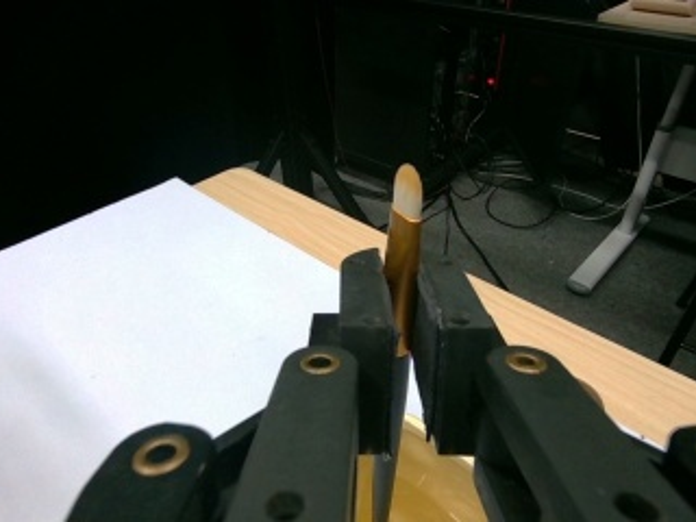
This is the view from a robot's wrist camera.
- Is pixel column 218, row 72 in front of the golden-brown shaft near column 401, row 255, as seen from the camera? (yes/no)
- No
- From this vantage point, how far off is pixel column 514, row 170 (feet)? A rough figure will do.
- About 6 feet.
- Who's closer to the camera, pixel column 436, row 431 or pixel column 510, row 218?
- Pixel column 436, row 431, I think.
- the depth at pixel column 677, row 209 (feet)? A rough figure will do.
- Depth: 6 feet.
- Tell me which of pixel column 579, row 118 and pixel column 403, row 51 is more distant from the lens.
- I think pixel column 579, row 118.
